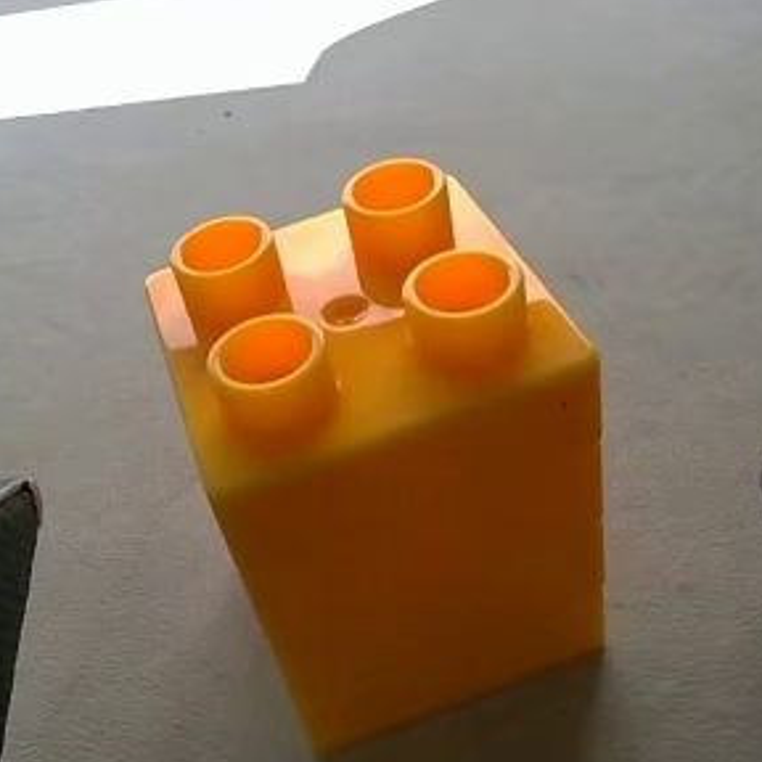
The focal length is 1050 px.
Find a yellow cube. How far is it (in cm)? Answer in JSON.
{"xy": [392, 390], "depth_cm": 8.4}
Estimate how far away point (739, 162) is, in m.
0.157
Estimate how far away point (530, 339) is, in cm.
8.6
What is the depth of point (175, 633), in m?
0.118
